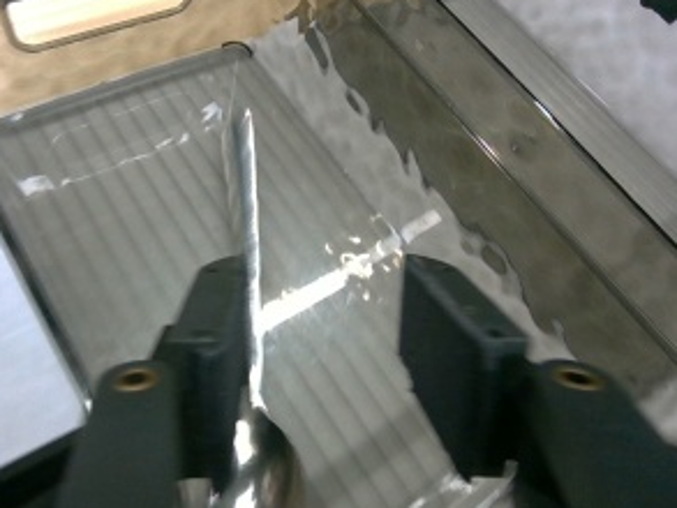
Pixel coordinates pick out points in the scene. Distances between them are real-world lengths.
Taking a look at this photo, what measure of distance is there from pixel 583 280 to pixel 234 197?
0.147 m

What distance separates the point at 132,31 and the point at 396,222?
0.155 meters

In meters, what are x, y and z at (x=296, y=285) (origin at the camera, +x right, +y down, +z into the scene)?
(-0.019, 0.014, 0.222)

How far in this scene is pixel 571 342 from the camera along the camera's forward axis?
0.192 metres

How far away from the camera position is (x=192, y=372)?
7.1 cm

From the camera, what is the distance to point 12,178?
0.205 metres

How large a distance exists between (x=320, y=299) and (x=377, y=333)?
1.16 inches

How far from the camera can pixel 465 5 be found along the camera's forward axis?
35.3 cm

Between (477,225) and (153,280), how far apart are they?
0.438 feet

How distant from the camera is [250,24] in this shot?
0.266 meters

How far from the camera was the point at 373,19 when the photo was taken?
0.201 meters

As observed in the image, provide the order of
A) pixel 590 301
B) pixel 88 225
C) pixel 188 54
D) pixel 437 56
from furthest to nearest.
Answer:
pixel 188 54
pixel 437 56
pixel 88 225
pixel 590 301

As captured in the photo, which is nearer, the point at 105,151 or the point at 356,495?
the point at 356,495

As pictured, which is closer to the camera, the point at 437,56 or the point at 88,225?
the point at 88,225

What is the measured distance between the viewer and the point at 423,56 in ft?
0.765

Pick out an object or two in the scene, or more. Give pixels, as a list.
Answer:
- spoon [248, 250]

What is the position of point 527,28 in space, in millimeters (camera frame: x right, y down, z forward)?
(126, -152, 355)

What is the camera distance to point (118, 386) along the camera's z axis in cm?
6.3
